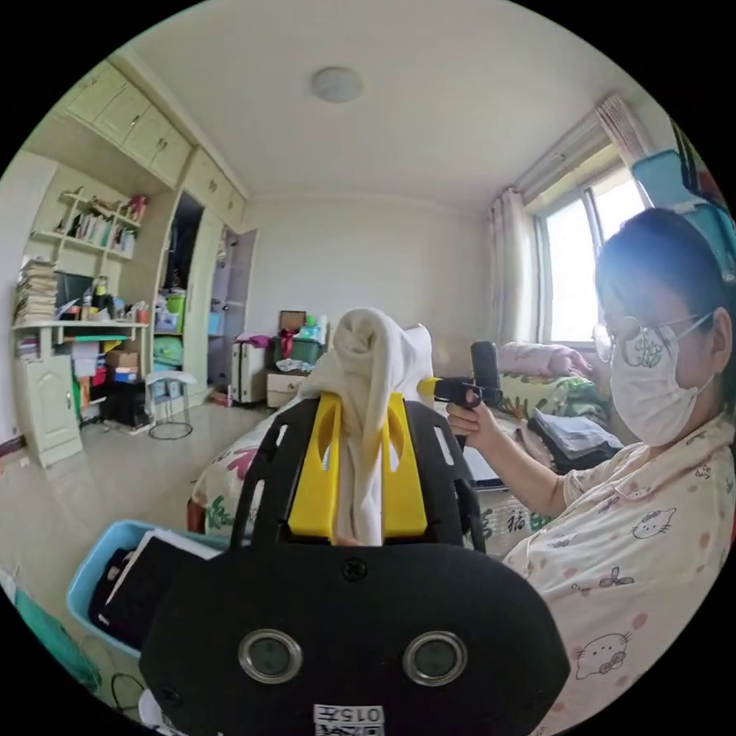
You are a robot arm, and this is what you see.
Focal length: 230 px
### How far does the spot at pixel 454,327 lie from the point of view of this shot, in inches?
I'd say 167.8 in.

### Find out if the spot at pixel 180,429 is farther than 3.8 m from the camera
no

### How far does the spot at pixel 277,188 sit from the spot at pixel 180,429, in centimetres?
Around 463.2 cm.

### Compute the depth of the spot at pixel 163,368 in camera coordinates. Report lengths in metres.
Somewhere near 2.630 m.

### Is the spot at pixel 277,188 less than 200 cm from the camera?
no

